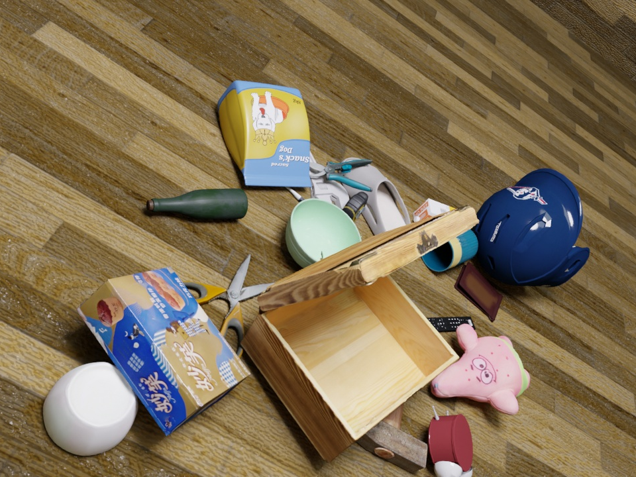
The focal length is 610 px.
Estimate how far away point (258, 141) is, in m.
1.150
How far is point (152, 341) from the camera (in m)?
0.799
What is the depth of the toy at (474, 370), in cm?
115.0
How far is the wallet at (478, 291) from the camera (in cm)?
134.1
